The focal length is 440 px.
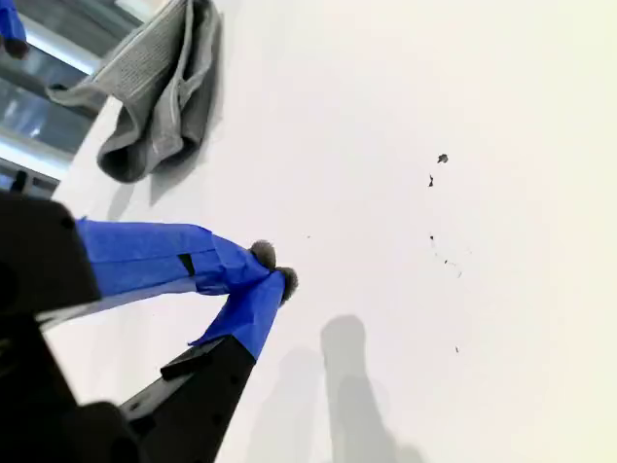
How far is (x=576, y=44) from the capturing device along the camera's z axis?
0.127 metres

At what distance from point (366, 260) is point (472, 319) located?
0.046 m

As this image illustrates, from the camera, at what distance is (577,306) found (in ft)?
0.346

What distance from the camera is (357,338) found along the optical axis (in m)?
0.151

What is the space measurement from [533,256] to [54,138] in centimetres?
276.5

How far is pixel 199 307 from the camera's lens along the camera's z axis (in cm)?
22.7

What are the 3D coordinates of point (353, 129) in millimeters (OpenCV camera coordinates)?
(19, -44, 189)

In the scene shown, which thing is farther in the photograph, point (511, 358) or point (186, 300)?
point (186, 300)

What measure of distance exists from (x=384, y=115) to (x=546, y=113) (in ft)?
0.211

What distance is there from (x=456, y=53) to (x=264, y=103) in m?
0.131

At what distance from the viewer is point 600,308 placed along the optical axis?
102 mm

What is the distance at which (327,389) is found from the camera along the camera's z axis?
0.154 metres

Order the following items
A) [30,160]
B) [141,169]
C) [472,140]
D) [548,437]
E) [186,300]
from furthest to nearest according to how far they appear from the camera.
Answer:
[30,160] > [141,169] > [186,300] > [472,140] > [548,437]

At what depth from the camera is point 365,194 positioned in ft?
0.560

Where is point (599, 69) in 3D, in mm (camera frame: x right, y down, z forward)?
(80, -44, 119)

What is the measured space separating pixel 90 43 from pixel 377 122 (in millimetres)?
2747

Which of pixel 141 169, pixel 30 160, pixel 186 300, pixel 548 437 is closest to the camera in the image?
pixel 548 437

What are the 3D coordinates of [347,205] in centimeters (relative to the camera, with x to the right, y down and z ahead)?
(1.6, -1.0, 17.6)

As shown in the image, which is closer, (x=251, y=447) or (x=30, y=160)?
(x=251, y=447)

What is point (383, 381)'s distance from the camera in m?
0.138

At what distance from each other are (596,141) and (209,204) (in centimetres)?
20.2

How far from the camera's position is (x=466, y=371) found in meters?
0.120
